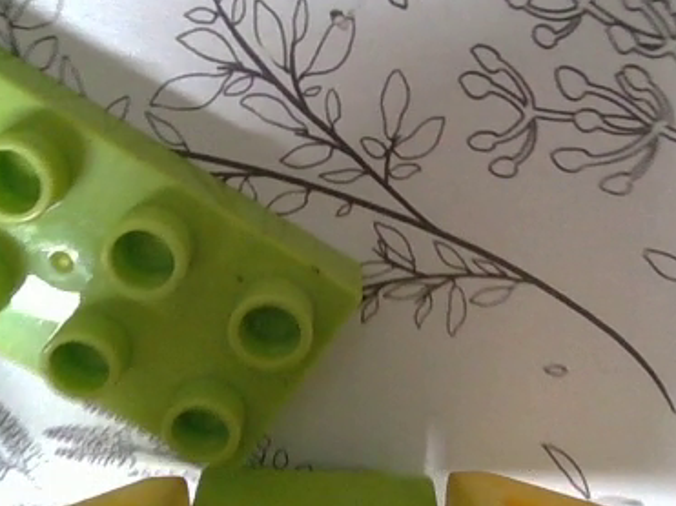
Input: Point to a longer lime brick. Answer 'None' if you can't see it.
Output: (68, 244)
Input: What is the Euclidean distance between point (407, 372) and point (585, 148)?
Output: approx. 3.7 cm
Input: What's the as-the-crow-flies distance from point (454, 20) to point (532, 175)?
Output: approx. 2.1 cm
